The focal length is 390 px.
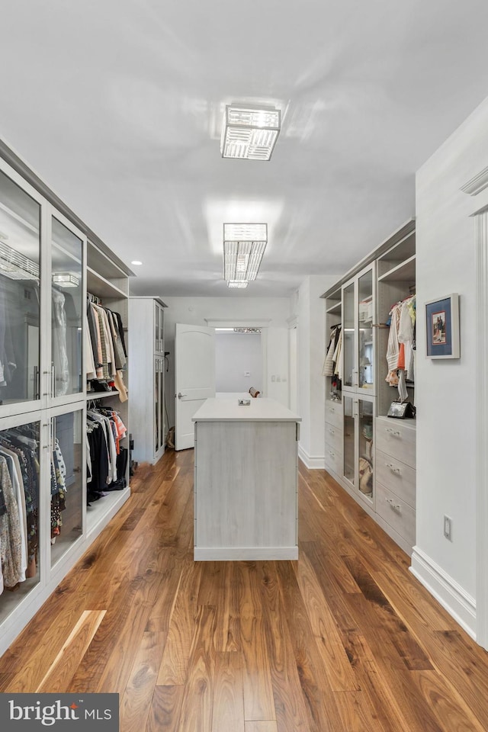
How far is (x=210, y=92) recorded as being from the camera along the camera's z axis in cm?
177

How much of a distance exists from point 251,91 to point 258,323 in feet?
16.1

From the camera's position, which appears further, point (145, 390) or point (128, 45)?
point (145, 390)

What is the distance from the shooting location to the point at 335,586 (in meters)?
2.20

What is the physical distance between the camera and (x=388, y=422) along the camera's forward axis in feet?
9.65

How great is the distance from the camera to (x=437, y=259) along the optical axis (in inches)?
85.0

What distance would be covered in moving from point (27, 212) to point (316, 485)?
11.6 ft

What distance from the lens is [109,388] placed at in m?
3.54

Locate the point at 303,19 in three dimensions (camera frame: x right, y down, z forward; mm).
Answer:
(208, -1219, 1388)

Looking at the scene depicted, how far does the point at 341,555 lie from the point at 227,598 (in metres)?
0.87

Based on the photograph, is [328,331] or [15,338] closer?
[15,338]

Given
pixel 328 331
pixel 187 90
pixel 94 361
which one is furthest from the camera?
pixel 328 331

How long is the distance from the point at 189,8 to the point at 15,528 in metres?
2.16

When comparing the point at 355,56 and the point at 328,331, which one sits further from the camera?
the point at 328,331

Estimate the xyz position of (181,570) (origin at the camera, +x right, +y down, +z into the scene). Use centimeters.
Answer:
(-38, 124, 238)

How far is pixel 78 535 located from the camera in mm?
2580

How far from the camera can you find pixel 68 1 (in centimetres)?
132

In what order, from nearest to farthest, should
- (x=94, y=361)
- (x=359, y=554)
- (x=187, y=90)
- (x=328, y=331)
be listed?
(x=187, y=90), (x=359, y=554), (x=94, y=361), (x=328, y=331)

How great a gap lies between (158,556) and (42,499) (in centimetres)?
91

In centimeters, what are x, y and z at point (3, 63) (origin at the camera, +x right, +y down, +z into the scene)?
(-97, -121, 159)

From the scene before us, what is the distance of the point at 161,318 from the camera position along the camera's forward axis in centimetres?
592

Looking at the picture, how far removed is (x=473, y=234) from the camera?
1836 millimetres

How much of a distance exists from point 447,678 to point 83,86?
9.39 ft
